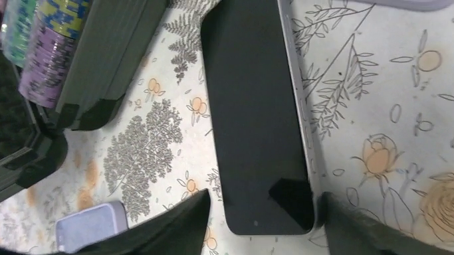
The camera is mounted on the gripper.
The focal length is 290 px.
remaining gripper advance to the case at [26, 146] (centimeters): 8.2
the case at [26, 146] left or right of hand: left
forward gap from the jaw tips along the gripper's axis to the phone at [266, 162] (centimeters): 2.2
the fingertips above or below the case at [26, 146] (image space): below
